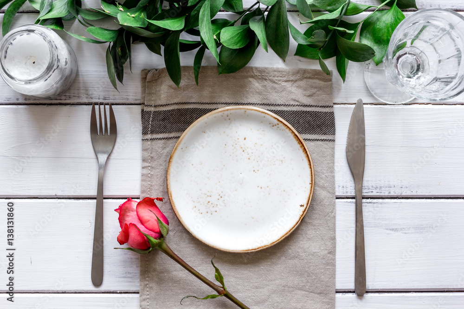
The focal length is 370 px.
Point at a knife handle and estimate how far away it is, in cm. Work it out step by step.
Position in the image: (359, 244)
Opposite edges: (359, 184), (360, 295)
Span in the image = √((360 - 359)² + (295 - 184)²) = 111 px
Physical span ≈ 12.2 cm
Distance = focal length · physical span / span in the image = 370 · 12.2 / 111 = 40.7 cm
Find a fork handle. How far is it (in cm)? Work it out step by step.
Position in the image: (98, 233)
Opposite edges: (96, 285), (100, 165)
Span in the image = √((100 - 96)² + (285 - 165)²) = 120 px
Physical span ≈ 13.1 cm
Distance = focal length · physical span / span in the image = 370 · 13.1 / 120 = 40.4 cm
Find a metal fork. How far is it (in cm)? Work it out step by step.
Position in the image: (102, 155)
Opposite edges: (97, 286), (104, 105)
Span in the image = √((104 - 97)² + (286 - 105)²) = 181 px
Physical span ≈ 20.0 cm
Distance = focal length · physical span / span in the image = 370 · 20.0 / 181 = 40.9 cm
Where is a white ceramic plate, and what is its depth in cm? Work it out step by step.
Position in the image: (240, 179)
Opposite edges: (167, 190), (312, 167)
Span in the image = √((312 - 167)² + (190 - 167)²) = 147 px
Physical span ≈ 16.0 cm
Distance = focal length · physical span / span in the image = 370 · 16.0 / 147 = 40.3 cm
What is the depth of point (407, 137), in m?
0.423
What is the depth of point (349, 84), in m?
0.421
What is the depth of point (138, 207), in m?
0.368
